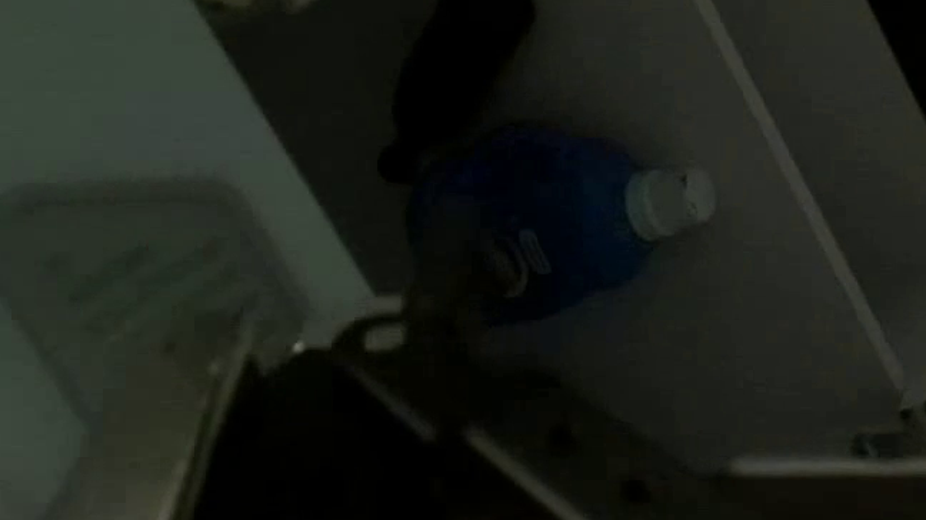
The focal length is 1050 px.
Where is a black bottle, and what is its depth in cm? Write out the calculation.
Location: (459, 57)
Endpoints: (409, 52), (487, 99)
Apparent size = sqrt((487 - 409)^2 + (99 - 52)^2) = 91 px
Actual size: about 3.8 cm
Distance from the camera = focal length * actual size / apparent size = 1050 * 3.8 / 91 = 43.8 cm
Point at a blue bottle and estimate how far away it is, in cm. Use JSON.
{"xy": [569, 217], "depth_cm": 38.7}
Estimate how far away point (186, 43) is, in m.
0.193
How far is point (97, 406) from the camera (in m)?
0.162
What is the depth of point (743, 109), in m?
0.366
